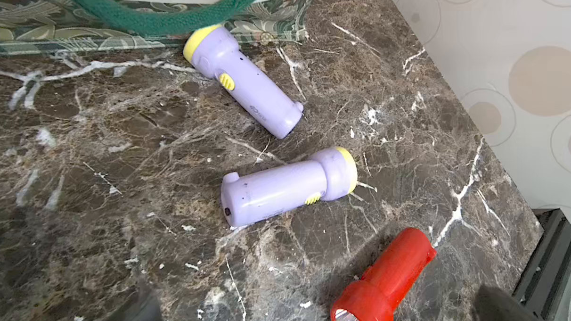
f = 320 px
Going from the bottom of the image toward the top, which do you get to later: the red flashlight near 363,309 or the lilac flashlight near 265,193? -> The lilac flashlight
Sorting the lilac flashlight near 265,193 and the red flashlight near 363,309 by pixel x in descending order, which comes first, the red flashlight near 363,309 or the lilac flashlight near 265,193? -> The red flashlight
Shove the red flashlight near 363,309 away from the lilac flashlight near 265,193: does it go left or right in this picture? -> Right
